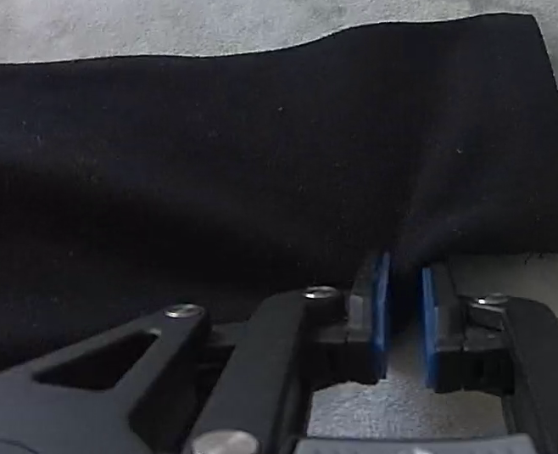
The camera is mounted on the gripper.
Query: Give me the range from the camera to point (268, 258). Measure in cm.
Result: 14.5 centimetres
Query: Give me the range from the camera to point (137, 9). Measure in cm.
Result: 21.8 centimetres
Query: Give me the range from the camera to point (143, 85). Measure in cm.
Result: 18.6 centimetres
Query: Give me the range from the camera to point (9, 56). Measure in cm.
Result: 20.9 centimetres
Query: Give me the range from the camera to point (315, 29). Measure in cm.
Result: 20.7 centimetres
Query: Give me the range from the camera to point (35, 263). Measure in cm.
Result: 14.6 centimetres
